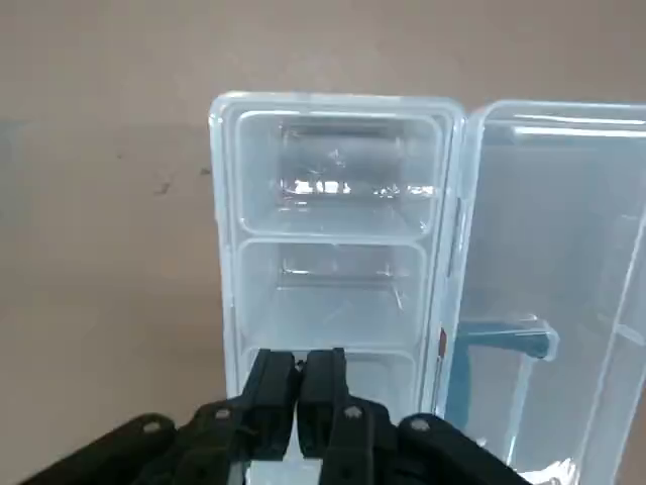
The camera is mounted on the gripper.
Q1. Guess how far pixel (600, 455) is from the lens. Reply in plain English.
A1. Relative to the camera, pixel (600, 455) sits at a depth of 23.7cm.

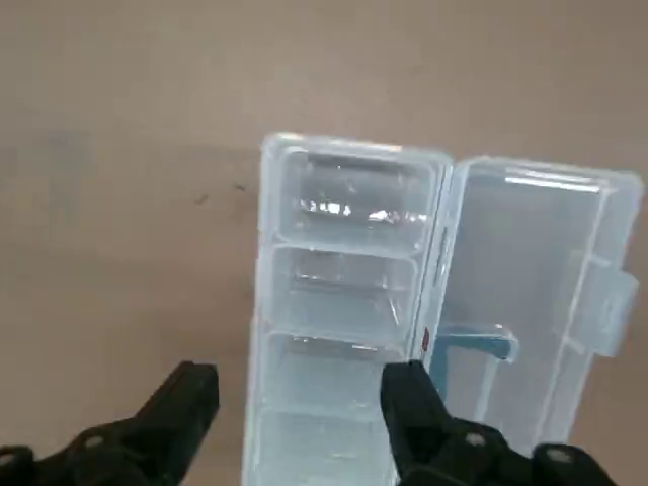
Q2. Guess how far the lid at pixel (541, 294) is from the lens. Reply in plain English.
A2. Relative to the camera, the lid at pixel (541, 294) sits at a depth of 32.5cm.

